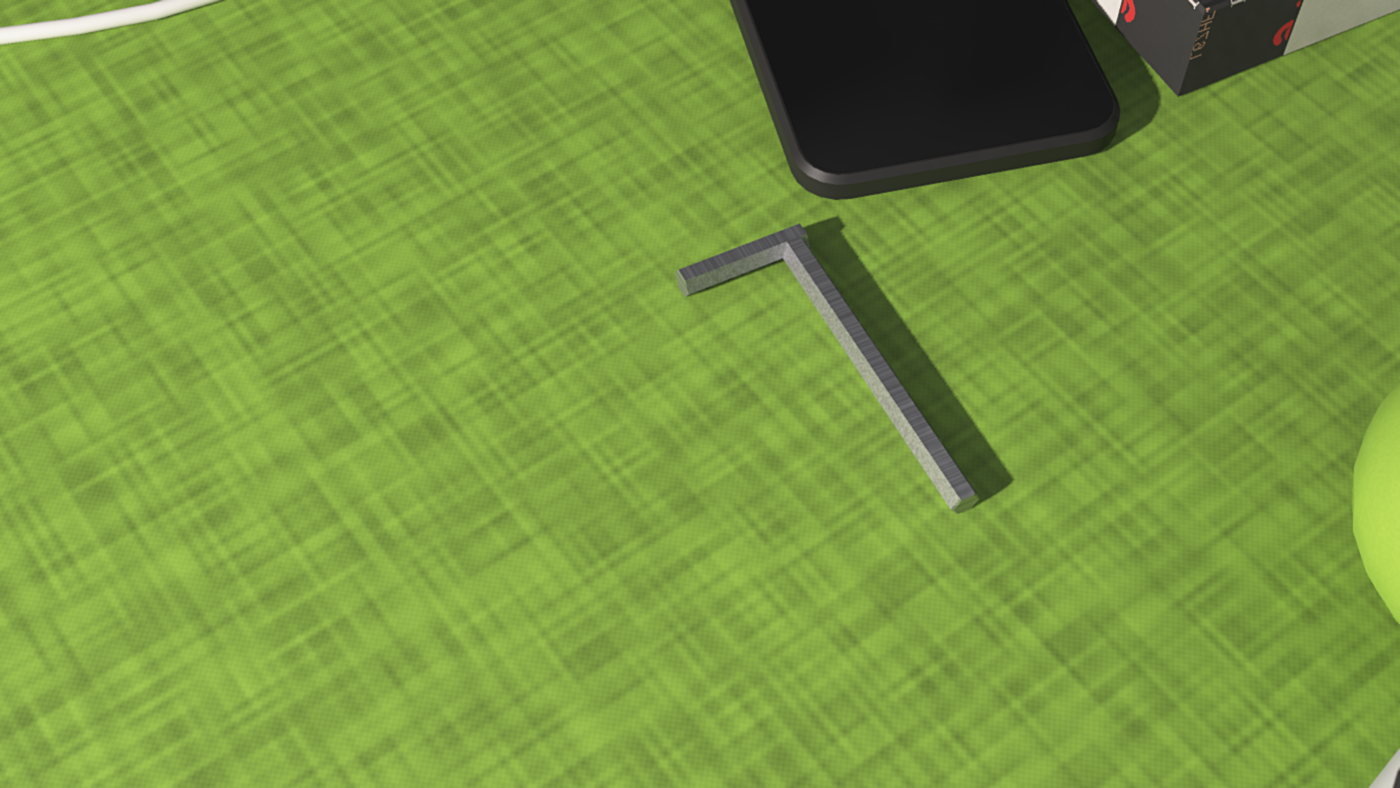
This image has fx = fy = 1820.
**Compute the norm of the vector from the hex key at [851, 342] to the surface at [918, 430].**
The Euclidean distance from the hex key at [851, 342] to the surface at [918, 430] measures 2.5 centimetres.

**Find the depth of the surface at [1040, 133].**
The camera is separated from the surface at [1040, 133] by 40.1 centimetres.

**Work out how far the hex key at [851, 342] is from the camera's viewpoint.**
Judging by eye, the hex key at [851, 342] is 37.2 centimetres from the camera.

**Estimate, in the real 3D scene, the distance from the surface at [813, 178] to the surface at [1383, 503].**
The straight-line distance between the surface at [813, 178] and the surface at [1383, 503] is 14.1 centimetres.

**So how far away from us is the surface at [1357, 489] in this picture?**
The range from the camera to the surface at [1357, 489] is 32.5 centimetres.

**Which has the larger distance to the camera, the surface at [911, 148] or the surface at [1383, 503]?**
Given the surface at [911, 148] and the surface at [1383, 503], the farther one from the lens is the surface at [911, 148].

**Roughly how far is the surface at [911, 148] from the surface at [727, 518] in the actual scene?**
A string stretched from the surface at [911, 148] to the surface at [727, 518] would measure 9.9 centimetres.

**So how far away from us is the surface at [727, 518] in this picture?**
The surface at [727, 518] has a depth from the camera of 35.4 centimetres.

